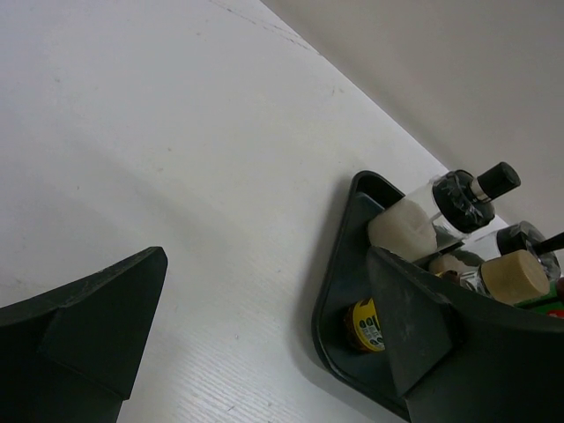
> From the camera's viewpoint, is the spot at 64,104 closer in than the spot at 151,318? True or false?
False.
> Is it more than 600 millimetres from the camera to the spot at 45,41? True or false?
False.
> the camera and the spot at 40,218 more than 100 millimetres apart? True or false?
True.
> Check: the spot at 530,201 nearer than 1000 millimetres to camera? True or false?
True.
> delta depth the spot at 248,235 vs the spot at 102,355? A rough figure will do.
Roughly 196 millimetres.
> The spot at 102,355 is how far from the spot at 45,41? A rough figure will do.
Roughly 294 millimetres.
